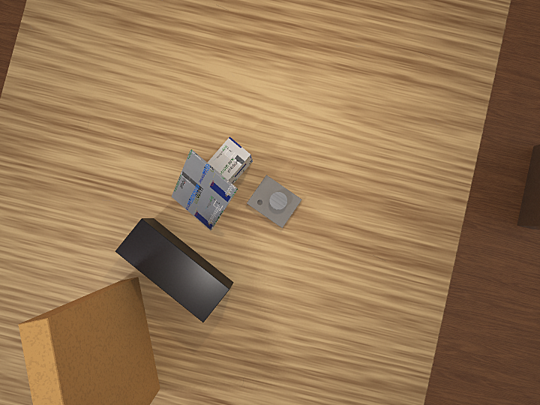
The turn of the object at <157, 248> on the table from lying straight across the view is 38 deg.
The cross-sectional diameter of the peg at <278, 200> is 28 mm.
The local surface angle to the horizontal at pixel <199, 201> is 50 deg.
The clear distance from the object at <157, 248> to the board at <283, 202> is 112 mm.
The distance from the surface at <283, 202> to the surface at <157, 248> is 201 mm.
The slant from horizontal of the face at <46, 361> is 0 deg.
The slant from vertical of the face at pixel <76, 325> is 0 deg.
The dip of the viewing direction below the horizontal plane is 88 deg.
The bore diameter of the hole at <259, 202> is 9 mm.
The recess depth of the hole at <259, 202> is 5 mm.
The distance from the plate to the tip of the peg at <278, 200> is 11 mm.
